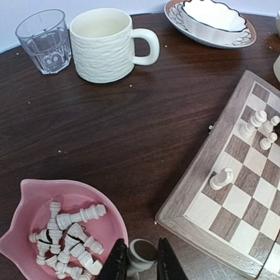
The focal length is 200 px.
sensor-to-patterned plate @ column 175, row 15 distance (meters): 0.360
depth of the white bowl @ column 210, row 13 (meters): 0.364
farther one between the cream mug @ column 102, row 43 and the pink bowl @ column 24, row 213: cream mug
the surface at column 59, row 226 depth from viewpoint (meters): 0.183
